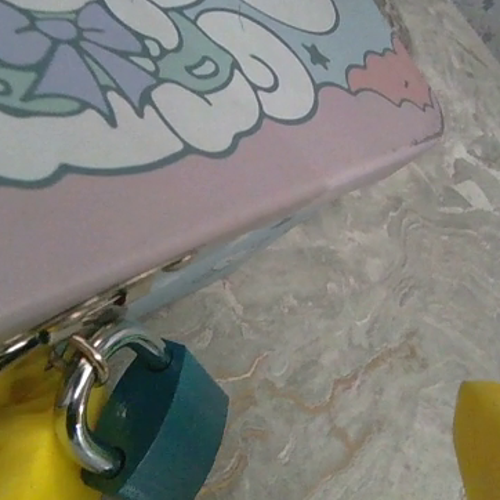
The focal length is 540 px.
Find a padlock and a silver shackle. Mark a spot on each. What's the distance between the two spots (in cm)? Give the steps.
Padlock: pixel (165, 435), depth ≈ 8.1 cm
Silver shackle: pixel (78, 406), depth ≈ 7.3 cm
Gap in the image plane ≈ 1.3 cm
Depth gap = 8.1 − 7.3 = 0.8 cm
Distance = √(gap in the image plane² + depth gap²) = √(1.3² + 0.8²) = 1.5 cm
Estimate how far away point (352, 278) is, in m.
0.19
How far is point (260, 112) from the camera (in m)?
0.07
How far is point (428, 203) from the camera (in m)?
0.26
